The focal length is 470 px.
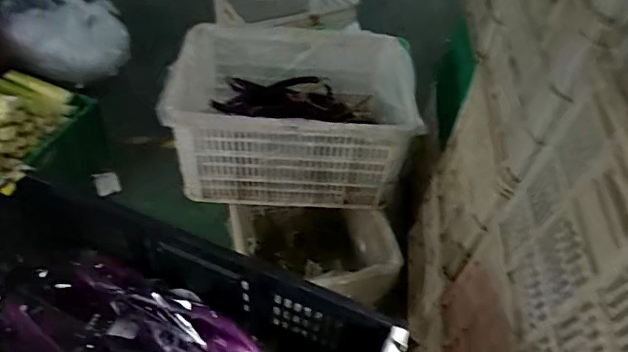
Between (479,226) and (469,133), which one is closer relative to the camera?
(479,226)

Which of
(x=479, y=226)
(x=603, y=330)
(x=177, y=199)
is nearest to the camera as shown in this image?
(x=603, y=330)

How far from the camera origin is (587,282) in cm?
52.8

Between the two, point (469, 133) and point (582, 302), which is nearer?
point (582, 302)

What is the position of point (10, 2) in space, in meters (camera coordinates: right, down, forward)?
(-1.322, -0.757, 2.035)

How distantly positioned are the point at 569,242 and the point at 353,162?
2.311 ft

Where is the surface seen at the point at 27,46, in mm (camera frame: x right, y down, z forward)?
(-1292, -585, 2112)

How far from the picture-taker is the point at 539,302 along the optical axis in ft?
2.074

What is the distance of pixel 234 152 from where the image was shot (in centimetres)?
121.0

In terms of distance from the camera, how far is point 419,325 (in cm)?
128.2

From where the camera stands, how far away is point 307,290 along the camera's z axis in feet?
1.976

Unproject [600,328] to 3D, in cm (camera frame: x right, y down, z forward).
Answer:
(30.2, 16.1, 49.3)

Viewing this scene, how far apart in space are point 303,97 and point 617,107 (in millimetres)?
970

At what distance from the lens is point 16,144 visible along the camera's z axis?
1.624 m

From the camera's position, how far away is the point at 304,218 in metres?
1.553

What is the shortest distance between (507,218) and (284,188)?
65.2 centimetres

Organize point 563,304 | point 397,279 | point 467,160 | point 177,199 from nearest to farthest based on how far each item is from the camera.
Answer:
1. point 563,304
2. point 467,160
3. point 397,279
4. point 177,199

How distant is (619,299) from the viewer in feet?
1.549

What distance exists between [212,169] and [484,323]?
30.11 inches

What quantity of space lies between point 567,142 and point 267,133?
68.7 cm

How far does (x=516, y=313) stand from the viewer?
70.8 centimetres

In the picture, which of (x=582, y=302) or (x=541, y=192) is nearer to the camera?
(x=582, y=302)

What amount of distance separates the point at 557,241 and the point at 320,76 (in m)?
0.973
